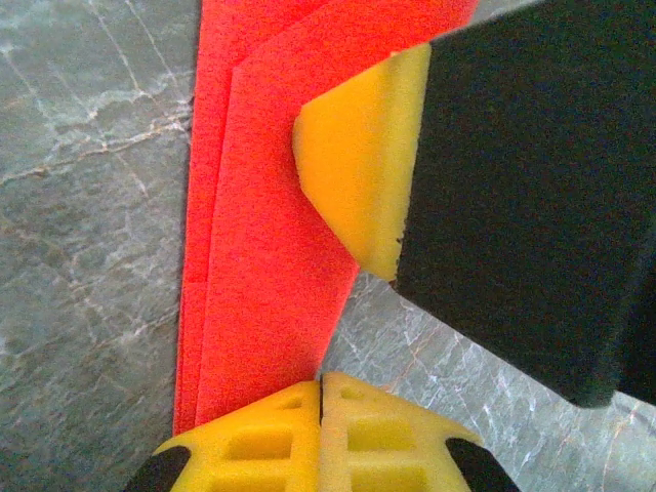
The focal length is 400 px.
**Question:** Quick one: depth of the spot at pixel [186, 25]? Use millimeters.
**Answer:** It's about 73 mm away.

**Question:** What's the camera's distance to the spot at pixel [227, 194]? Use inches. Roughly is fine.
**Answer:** I'd say 3 in.

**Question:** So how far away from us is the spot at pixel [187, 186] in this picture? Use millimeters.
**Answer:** Roughly 75 mm.

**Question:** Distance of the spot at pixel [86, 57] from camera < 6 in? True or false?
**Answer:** true

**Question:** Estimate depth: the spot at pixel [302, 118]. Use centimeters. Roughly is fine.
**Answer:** 8 cm, roughly.

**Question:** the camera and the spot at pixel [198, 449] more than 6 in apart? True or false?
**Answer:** false

